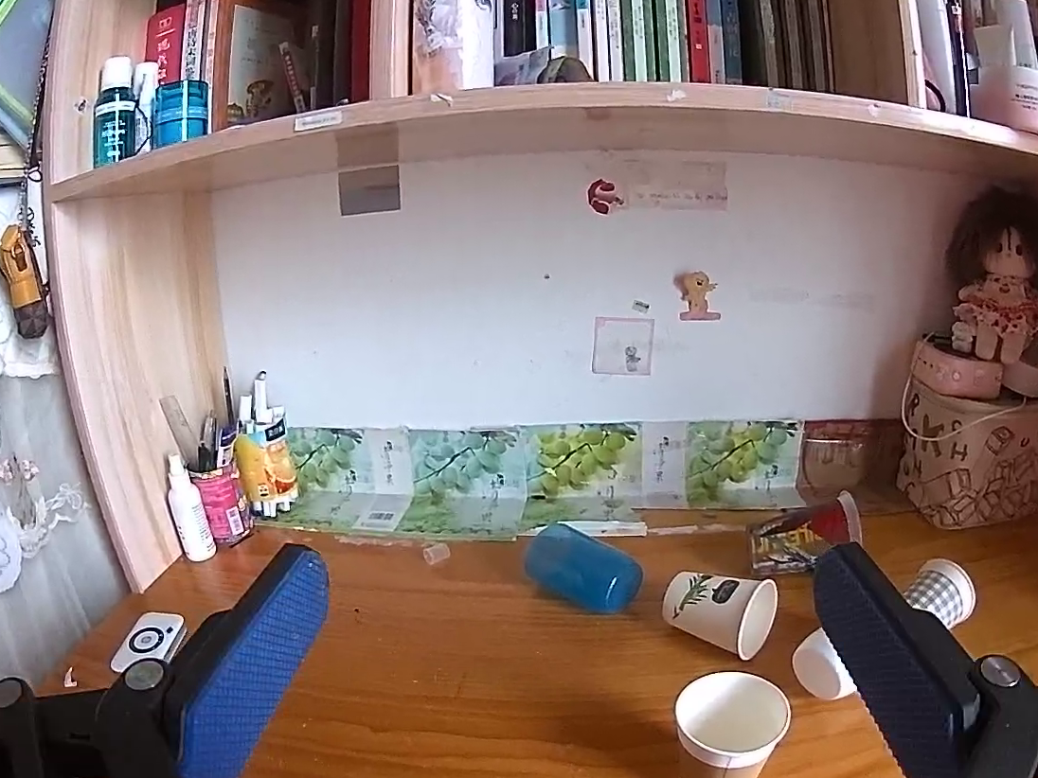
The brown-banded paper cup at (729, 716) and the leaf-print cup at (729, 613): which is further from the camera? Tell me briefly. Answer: I think the leaf-print cup.
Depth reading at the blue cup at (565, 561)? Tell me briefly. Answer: It's roughly 0.534 meters from the lens.
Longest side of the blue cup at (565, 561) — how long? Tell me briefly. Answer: I'd guess 0.113 meters.
